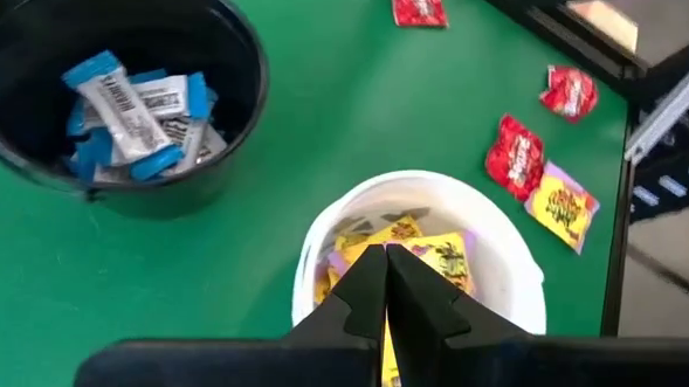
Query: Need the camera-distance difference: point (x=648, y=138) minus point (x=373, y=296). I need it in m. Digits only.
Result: 0.397
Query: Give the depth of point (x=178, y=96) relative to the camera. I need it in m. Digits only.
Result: 0.267
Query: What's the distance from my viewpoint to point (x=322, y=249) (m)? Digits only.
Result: 0.209
